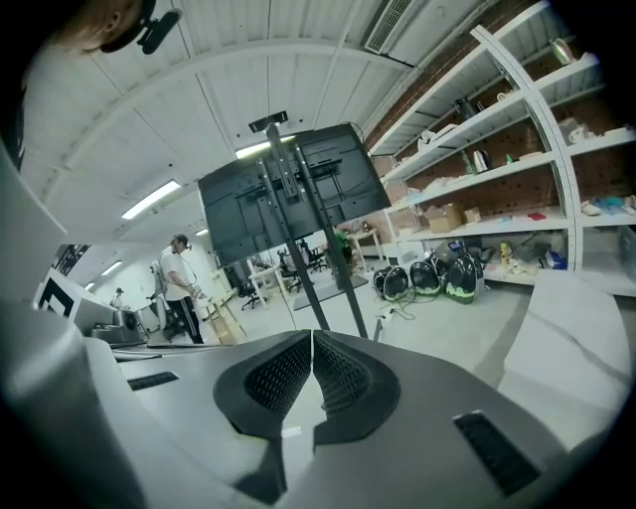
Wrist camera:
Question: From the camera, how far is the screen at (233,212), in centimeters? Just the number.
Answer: 88.4

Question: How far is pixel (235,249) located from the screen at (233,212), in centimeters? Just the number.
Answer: 24.1

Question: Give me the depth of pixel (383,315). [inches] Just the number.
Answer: 53.2

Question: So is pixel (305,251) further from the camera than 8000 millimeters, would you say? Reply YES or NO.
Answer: NO.

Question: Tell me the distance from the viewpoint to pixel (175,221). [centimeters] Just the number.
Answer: 314.2

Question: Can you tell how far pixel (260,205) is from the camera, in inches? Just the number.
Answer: 33.8

